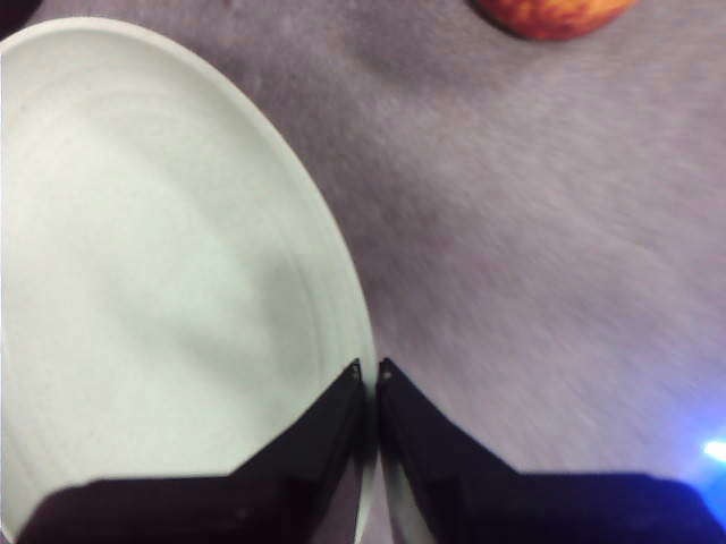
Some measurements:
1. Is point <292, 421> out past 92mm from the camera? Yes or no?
yes
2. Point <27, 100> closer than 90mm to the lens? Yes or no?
no
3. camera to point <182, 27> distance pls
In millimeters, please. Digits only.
232
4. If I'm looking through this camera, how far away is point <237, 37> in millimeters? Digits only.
226
